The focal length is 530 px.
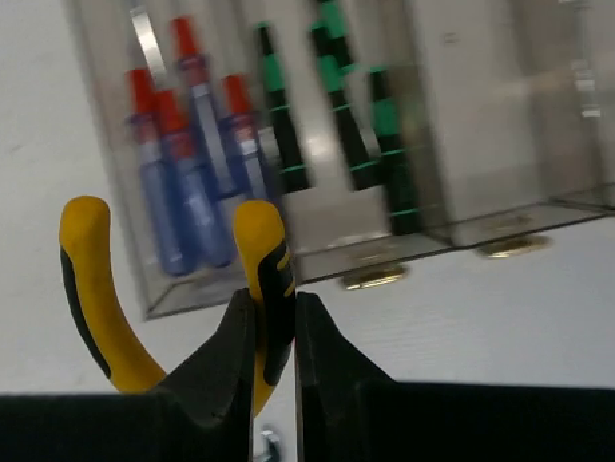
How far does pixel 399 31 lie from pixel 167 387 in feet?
0.918

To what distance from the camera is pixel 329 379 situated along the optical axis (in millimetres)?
86

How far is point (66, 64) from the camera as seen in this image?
0.306 m

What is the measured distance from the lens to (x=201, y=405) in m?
0.073

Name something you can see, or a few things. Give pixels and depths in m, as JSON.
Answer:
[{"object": "containers", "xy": [448, 59], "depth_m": 0.314}]

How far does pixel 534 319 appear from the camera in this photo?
13.32 inches

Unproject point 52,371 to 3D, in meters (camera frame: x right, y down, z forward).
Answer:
(-0.160, 0.088, 0.322)

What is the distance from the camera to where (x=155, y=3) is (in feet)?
0.985

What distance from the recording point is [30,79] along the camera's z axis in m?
0.305

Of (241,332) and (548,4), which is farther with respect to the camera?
(548,4)

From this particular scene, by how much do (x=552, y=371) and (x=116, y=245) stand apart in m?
0.286

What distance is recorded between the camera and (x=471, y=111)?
1.044 ft

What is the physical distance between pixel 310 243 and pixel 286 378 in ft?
0.286

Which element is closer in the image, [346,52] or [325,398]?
[325,398]

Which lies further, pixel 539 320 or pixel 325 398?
pixel 539 320

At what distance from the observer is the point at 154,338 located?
0.324 metres

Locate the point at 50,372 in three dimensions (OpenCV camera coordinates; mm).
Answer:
(-162, 89, 322)

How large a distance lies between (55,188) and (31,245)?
3.9 cm
